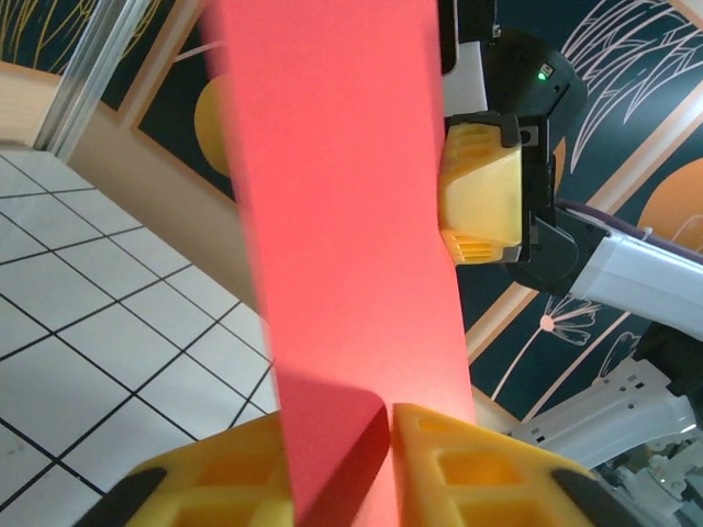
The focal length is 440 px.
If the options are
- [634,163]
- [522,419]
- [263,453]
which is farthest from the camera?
[522,419]

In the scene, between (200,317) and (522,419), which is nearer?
(200,317)

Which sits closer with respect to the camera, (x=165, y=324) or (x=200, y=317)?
(x=165, y=324)

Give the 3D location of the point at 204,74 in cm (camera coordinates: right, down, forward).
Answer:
(-23.6, -31.3, 70.2)

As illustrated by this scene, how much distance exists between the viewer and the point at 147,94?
2.355 feet

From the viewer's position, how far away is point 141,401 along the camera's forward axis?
0.434 m

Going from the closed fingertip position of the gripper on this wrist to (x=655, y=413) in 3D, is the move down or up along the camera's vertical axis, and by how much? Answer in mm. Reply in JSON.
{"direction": "down", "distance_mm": 97}

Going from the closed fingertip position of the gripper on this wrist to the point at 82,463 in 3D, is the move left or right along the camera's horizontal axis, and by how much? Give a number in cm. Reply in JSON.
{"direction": "left", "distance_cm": 21.8}

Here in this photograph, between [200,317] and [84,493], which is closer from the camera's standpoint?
[84,493]

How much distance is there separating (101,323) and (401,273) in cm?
47.7

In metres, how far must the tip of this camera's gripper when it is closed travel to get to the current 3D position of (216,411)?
0.441

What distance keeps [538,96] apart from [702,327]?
0.806 feet

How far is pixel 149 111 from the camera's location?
0.724 meters

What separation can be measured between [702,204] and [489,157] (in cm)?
72.2

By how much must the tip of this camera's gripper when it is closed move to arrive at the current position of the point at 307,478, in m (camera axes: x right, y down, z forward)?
(-0.008, -0.003, -0.030)

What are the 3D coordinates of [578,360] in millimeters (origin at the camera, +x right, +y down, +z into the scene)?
(382, 158, 720)

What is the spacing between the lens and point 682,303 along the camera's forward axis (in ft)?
1.091

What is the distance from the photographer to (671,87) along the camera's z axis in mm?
622

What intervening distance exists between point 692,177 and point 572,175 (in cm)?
17.5

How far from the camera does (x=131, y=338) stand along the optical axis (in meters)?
0.492

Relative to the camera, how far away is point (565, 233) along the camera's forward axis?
0.276 metres

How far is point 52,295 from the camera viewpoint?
0.467m

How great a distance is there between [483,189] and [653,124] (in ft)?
2.207

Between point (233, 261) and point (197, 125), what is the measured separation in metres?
0.236

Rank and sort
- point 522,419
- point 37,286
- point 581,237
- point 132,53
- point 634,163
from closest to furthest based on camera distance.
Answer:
point 581,237 < point 37,286 < point 634,163 < point 132,53 < point 522,419

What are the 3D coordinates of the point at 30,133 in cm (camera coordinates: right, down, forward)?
(-52.1, -21.7, 70.2)

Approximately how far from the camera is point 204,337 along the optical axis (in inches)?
22.81
